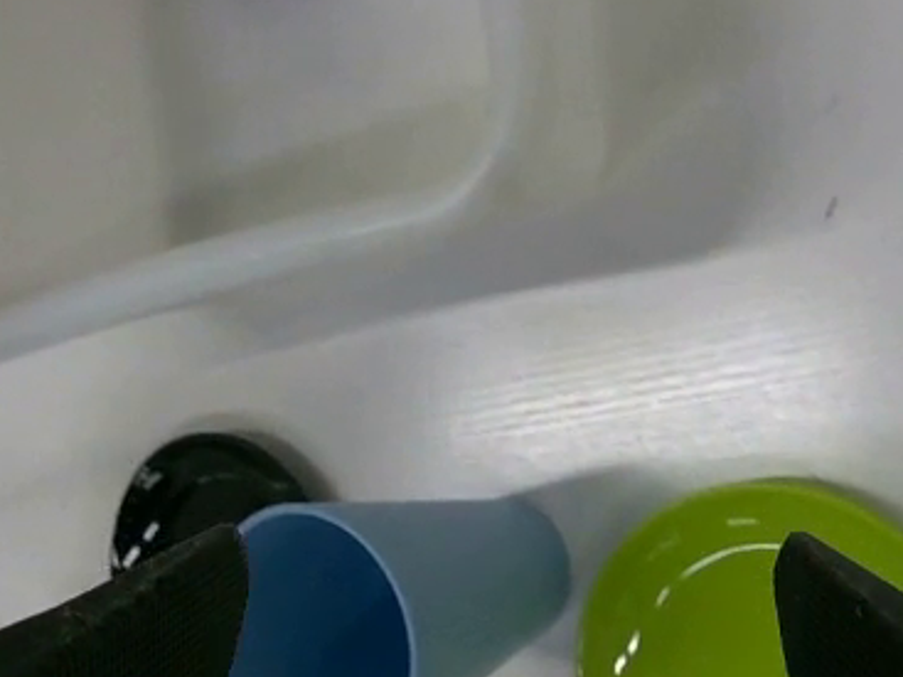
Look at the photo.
Advancing 20 cm: do the gripper fingertips stop short of the blue cup? Reply YES or NO. NO.
Is the gripper to the left or right of the blue cup in the image? Right.
